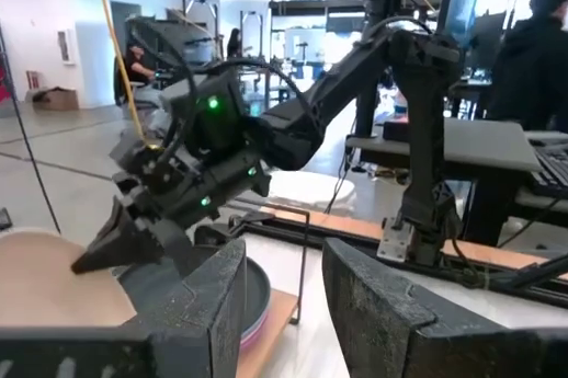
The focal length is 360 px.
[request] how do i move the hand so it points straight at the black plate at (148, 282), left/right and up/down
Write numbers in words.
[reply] fifteen centimetres left, twenty-one centimetres down
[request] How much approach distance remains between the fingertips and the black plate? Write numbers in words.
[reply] thirty centimetres
